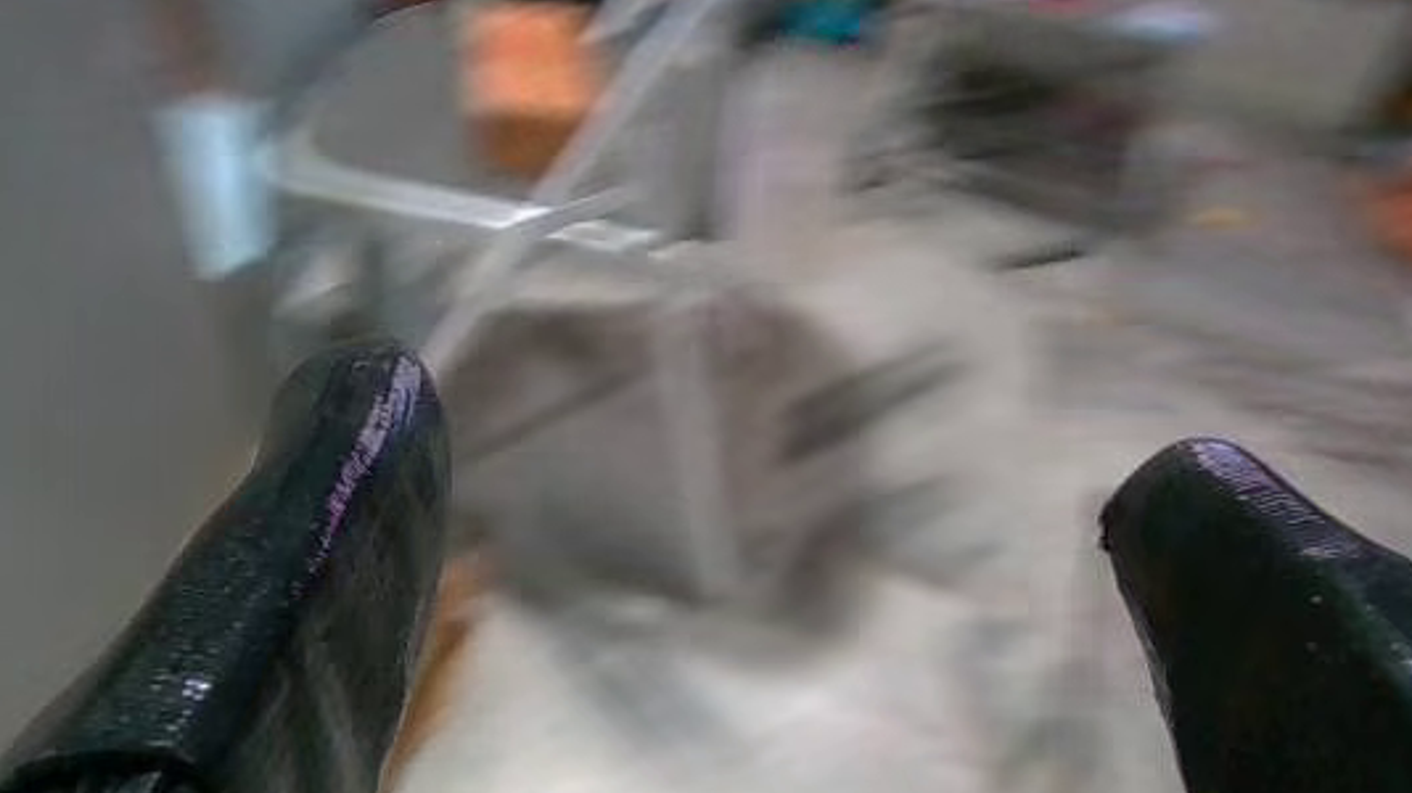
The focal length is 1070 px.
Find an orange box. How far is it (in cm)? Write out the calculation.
Pixel: (527, 67)
Endpoints: (464, 88), (601, 88)
Apparent size = 601 - 464 = 137 px
Actual size ≈ 10.6 cm
Distance = focal length × actual size / apparent size = 1070 × 10.6 / 137 = 82.8 cm
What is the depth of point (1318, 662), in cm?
7.2
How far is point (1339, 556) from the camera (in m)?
0.077
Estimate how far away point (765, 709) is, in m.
0.954
